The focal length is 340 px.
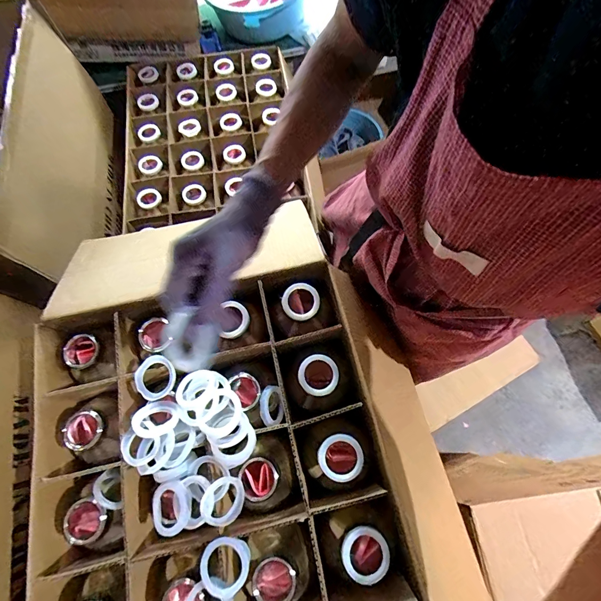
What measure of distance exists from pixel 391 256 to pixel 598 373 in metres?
1.47

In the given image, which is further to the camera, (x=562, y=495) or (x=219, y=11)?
(x=219, y=11)

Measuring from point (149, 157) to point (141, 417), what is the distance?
696 millimetres

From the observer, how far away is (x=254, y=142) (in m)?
0.92

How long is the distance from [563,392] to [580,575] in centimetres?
138.4

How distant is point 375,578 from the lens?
400mm

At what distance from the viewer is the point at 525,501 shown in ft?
1.95

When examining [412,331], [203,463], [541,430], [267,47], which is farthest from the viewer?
[541,430]

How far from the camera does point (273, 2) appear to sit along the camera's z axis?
1030 mm

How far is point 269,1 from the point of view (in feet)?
3.36

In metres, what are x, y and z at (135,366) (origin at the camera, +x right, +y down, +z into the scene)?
(-0.255, 0.102, 0.520)

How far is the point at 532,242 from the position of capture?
0.23 meters

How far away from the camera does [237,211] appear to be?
0.31 metres

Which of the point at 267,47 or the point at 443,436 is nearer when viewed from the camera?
the point at 267,47

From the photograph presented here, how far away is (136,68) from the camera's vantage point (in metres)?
0.97

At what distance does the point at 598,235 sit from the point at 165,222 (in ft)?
2.64

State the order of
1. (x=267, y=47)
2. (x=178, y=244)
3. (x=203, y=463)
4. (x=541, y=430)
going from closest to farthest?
1. (x=178, y=244)
2. (x=203, y=463)
3. (x=267, y=47)
4. (x=541, y=430)

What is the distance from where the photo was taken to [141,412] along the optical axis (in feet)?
1.51

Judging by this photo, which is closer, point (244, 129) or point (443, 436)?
point (244, 129)

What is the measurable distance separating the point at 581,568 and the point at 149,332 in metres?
0.55

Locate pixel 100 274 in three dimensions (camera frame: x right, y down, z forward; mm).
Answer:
(-341, -44, 574)

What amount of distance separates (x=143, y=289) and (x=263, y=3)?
1.01 metres

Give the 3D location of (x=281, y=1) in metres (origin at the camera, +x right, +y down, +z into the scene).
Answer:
(-0.058, -0.914, 1.033)
